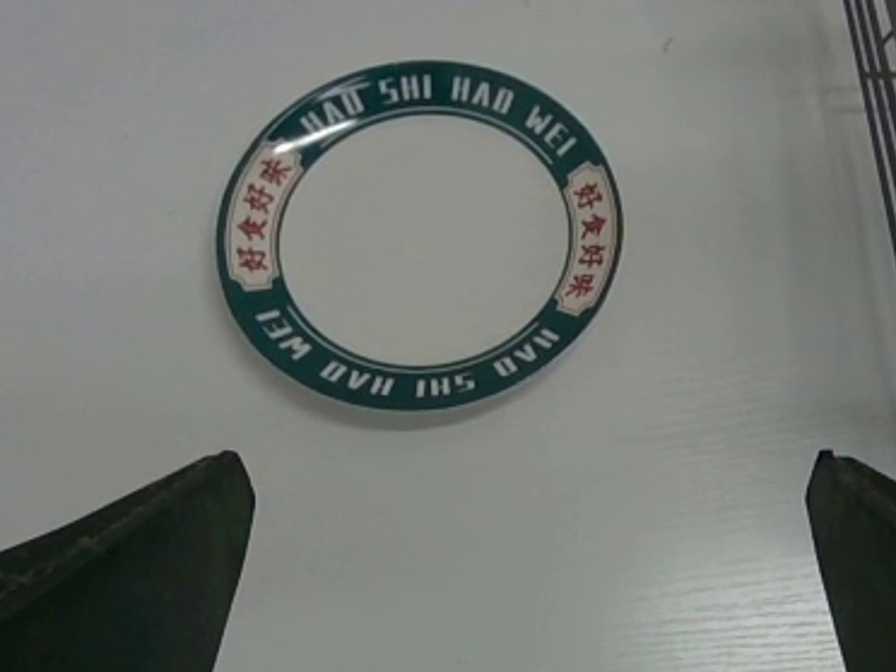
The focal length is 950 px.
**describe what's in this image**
A round plate with a patterned rim of lettering and Chinese characters sits on a pale tabletop, with two dark gripper fingers at the lower corners and some wire mesh at the upper right.

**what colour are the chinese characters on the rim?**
They're red.

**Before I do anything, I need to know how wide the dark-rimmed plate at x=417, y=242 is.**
0.179 m

